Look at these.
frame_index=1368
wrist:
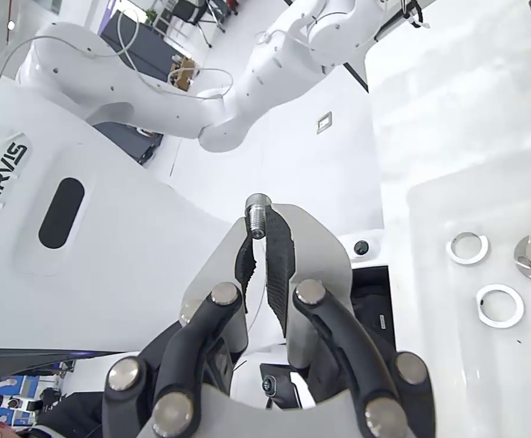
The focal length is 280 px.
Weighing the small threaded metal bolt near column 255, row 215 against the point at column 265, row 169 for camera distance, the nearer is the small threaded metal bolt near column 255, row 215.
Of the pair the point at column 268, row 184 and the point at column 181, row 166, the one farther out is the point at column 181, row 166.
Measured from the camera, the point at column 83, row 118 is 0.41 m away.
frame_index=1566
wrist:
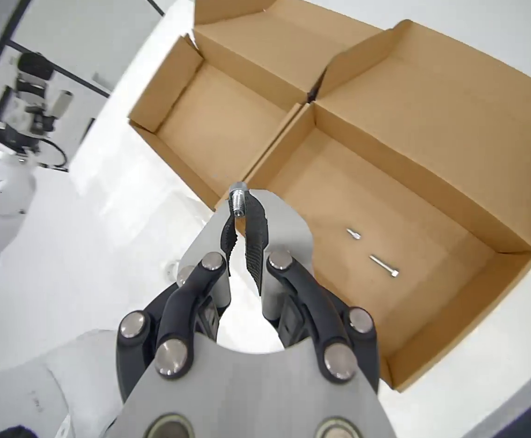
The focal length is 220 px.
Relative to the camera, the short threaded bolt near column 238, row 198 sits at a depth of 0.13 m.
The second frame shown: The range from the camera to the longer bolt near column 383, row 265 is 0.32 m.
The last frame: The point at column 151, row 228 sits 0.39 m from the camera.
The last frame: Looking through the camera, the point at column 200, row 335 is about 0.06 m away.
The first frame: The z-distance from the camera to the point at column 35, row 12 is 4.96 m.
